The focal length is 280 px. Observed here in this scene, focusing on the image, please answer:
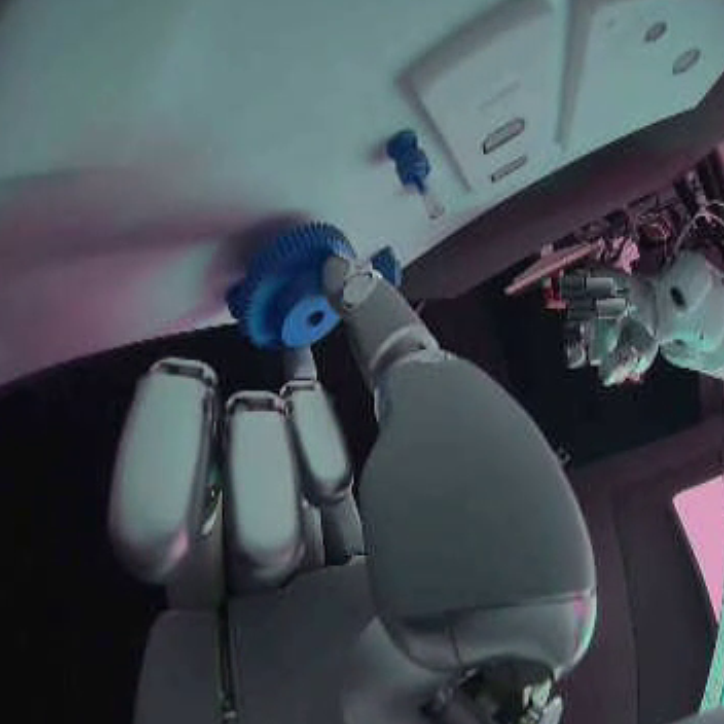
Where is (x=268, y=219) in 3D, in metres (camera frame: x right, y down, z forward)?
(-0.040, -0.050, 0.111)

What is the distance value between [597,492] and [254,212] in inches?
113.68

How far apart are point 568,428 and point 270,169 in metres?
2.97

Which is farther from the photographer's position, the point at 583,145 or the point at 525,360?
the point at 525,360

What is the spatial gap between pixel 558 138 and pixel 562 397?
2.76 m

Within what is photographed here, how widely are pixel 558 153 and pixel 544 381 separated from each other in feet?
8.67

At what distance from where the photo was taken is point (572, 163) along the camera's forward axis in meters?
0.17

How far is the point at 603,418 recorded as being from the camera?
2.04 metres

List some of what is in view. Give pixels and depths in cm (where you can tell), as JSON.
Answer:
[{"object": "small blue peg", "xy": [410, 161], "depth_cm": 10.0}, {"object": "gear", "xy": [291, 288]}]

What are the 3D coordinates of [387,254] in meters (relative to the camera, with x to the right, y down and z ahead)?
(0.018, -0.062, 0.195)

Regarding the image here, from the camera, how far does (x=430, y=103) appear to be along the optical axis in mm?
79

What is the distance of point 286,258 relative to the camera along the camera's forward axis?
108 millimetres

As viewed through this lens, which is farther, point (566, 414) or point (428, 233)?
point (566, 414)

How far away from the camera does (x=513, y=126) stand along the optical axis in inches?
3.96

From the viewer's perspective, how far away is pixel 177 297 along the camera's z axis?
121 mm

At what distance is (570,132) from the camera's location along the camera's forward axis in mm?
118

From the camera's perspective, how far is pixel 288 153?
0.274 ft

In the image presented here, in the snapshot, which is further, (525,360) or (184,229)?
(525,360)
